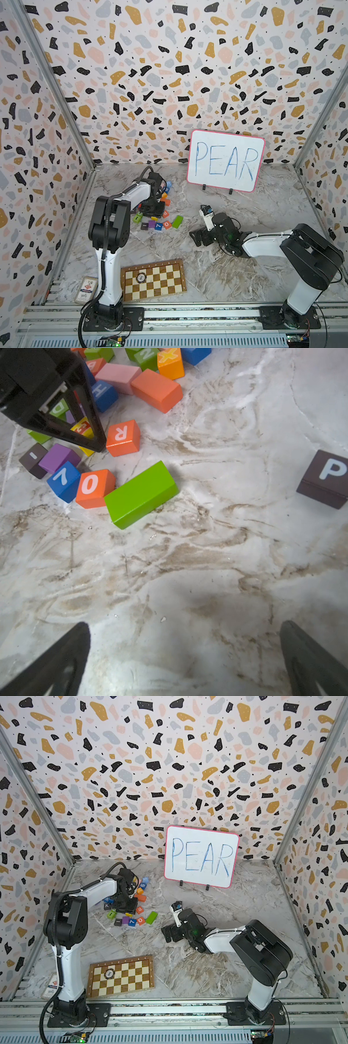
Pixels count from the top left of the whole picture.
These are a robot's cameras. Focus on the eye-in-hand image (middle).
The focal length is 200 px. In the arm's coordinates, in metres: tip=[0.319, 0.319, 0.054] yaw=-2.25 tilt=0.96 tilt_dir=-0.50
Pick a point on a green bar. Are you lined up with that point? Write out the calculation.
Green bar: at (141, 494)
Going straight down, the gripper lands at: (200, 631)
Error right in the picture ≈ -0.044 m
Error up in the picture ≈ 0.094 m
Picture right, in the arm's axes = (cos(yaw), sin(yaw)) = (cos(-2.25), sin(-2.25)) = (-0.628, -0.778)
Picture up, in the arm's axes = (-sin(yaw), cos(yaw)) = (0.778, -0.628)
Move = error right * picture right + error up * picture up = -0.044 * (-0.628, -0.778) + 0.094 * (0.778, -0.628) = (0.101, -0.025) m
Goal = tip + move = (0.319, 0.319) + (0.101, -0.025) = (0.420, 0.294) m
Distance to move = sqrt(0.101^2 + (-0.025)^2) = 0.104 m
Lined up (within 0.02 m)? 0.104 >= 0.02, so no
